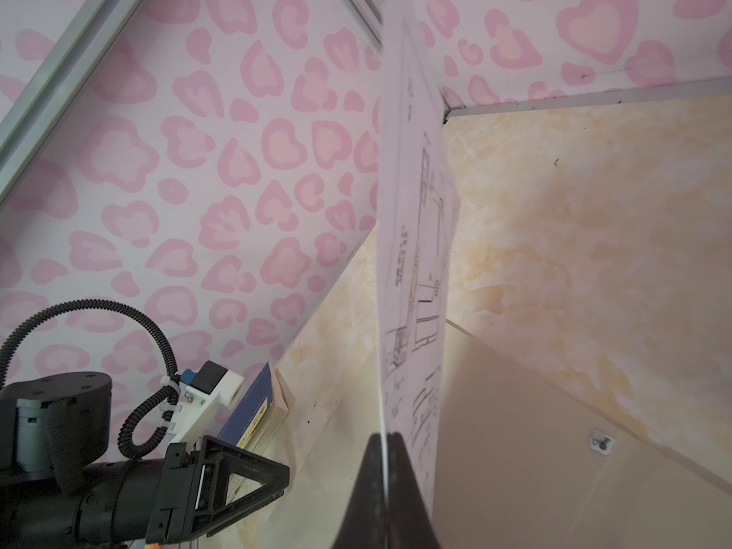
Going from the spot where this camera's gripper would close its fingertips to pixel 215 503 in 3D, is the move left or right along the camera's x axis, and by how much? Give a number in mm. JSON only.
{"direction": "left", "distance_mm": 125}

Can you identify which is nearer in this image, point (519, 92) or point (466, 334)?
point (466, 334)

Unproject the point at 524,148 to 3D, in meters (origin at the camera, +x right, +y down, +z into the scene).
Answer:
(0.185, -0.137, 0.348)

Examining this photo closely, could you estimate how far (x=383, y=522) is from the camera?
6.3 centimetres

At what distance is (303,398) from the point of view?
0.425 m

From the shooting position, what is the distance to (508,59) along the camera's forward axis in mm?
380

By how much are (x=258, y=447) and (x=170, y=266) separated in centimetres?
28.8

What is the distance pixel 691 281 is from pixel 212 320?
1.957 feet

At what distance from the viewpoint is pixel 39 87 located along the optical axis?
1.142ft

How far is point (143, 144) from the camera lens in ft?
1.418

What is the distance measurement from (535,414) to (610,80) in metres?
0.333

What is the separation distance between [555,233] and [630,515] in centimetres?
19.5

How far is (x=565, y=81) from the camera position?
348 mm

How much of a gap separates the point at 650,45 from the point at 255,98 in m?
0.466

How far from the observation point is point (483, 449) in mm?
227

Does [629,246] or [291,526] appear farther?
[291,526]

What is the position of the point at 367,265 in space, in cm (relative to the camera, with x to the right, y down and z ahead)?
(0.4, -1.2, 46.7)

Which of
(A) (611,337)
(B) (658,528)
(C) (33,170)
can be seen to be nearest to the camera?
(B) (658,528)

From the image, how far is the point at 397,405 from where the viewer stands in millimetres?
93

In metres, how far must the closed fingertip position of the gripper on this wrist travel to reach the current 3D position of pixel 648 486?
0.172

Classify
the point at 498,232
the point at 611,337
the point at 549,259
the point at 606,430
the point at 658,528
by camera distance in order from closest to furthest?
the point at 658,528
the point at 606,430
the point at 611,337
the point at 549,259
the point at 498,232

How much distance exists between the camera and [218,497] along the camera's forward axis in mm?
260

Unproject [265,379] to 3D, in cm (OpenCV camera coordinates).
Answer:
(-16.1, 15.9, 50.5)

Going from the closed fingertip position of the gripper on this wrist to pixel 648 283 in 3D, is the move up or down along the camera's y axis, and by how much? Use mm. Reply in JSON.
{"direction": "up", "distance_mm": 45}

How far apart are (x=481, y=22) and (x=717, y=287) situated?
35.9 cm

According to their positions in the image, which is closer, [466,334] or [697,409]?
[697,409]

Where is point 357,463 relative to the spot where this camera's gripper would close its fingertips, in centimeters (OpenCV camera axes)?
(-1.3, 12.6, 21.4)
